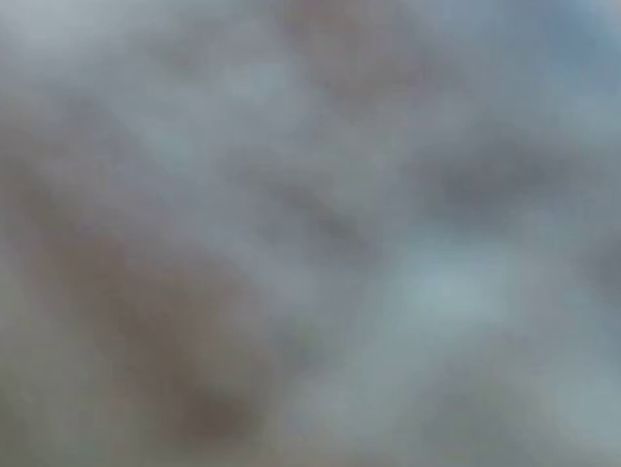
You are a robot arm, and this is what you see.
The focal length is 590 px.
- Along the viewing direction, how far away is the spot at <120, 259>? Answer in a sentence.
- From where the picture was taken, the spot at <120, 259> is about 11.0 centimetres away.
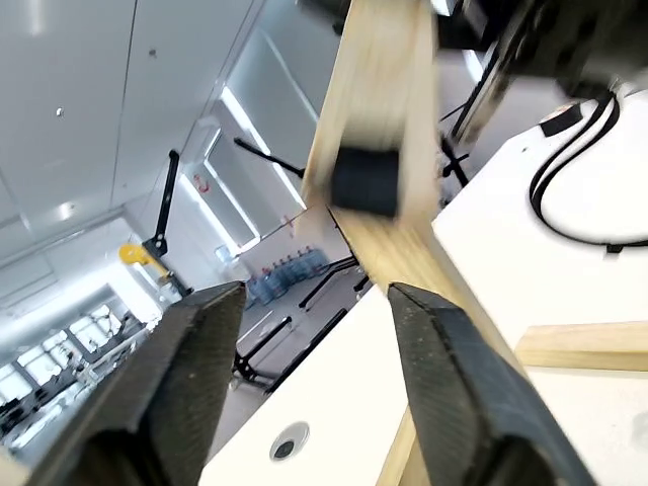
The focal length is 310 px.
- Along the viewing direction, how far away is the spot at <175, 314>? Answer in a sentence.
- From where the picture was taken, the spot at <175, 314> is about 7.2 centimetres away.
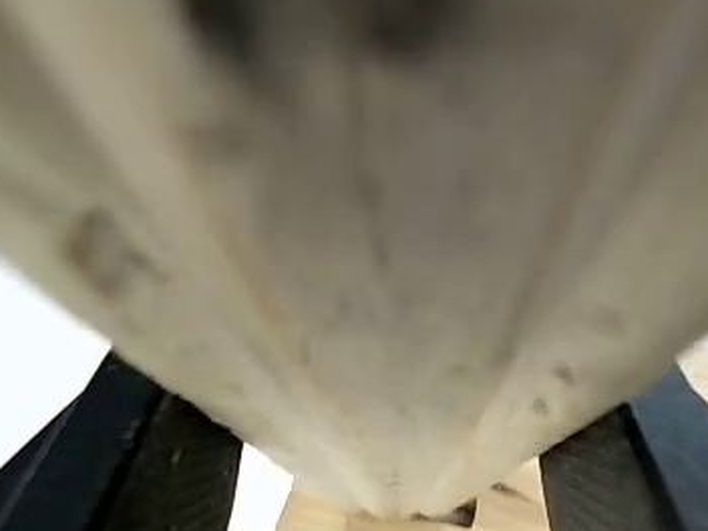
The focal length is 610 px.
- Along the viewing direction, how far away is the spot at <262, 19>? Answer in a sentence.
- From where the picture was taken, the spot at <262, 19> is about 3.0 centimetres away.
